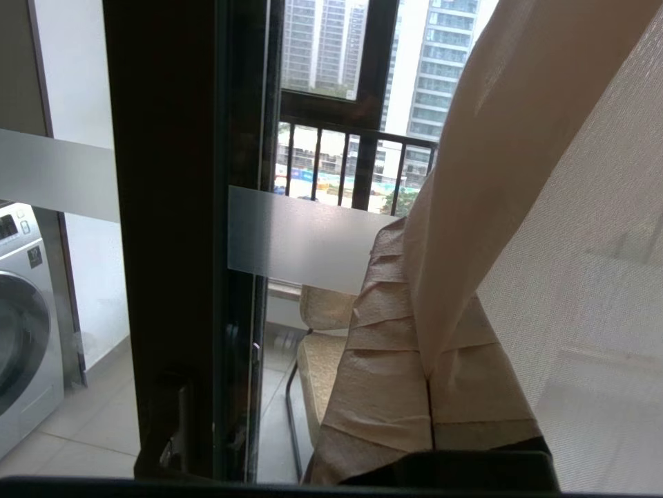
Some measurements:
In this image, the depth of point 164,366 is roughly 41.5 centimeters.
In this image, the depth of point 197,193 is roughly 34.4 centimeters.
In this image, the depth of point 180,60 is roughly 32.3 centimeters.
